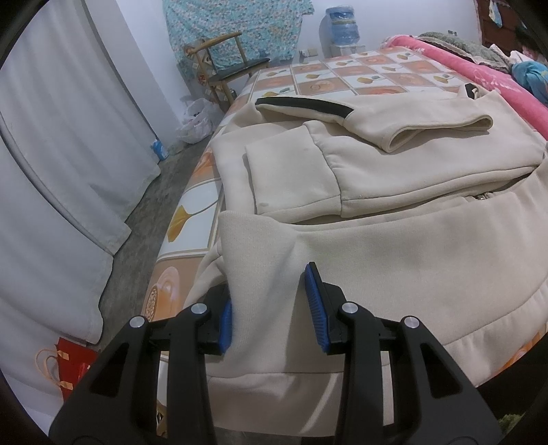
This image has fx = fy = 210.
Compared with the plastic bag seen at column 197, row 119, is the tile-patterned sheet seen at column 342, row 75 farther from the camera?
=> No
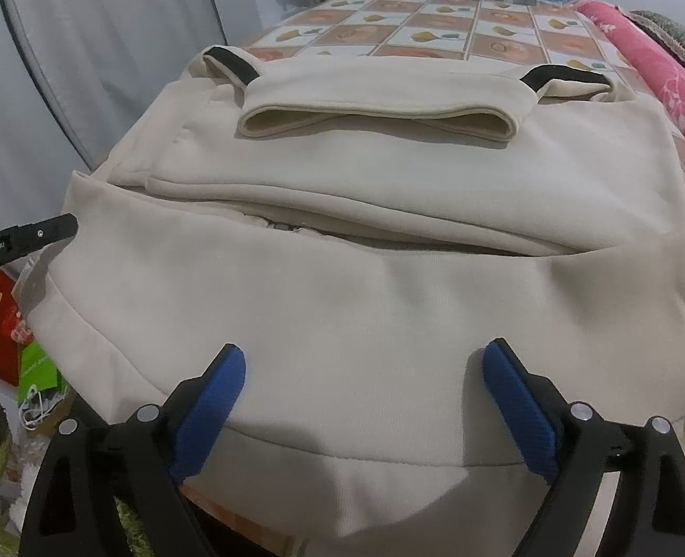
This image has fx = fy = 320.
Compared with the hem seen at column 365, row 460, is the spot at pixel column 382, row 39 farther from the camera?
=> Yes
